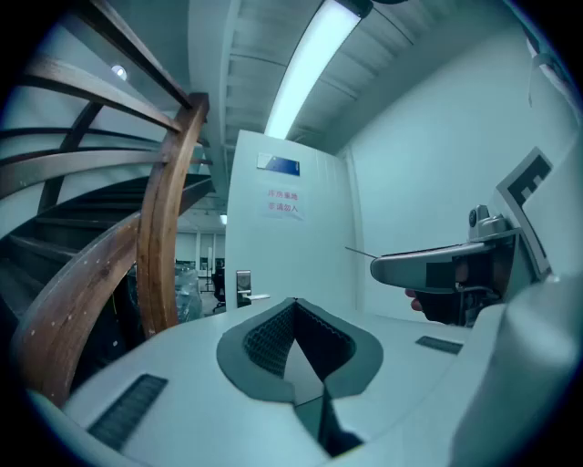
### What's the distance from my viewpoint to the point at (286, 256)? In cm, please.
74.8 cm

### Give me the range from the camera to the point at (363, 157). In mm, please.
895 mm

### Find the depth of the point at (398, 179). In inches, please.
26.6 in

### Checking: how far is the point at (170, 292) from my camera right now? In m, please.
0.530 m

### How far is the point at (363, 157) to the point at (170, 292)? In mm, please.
1489 mm

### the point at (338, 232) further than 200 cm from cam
no

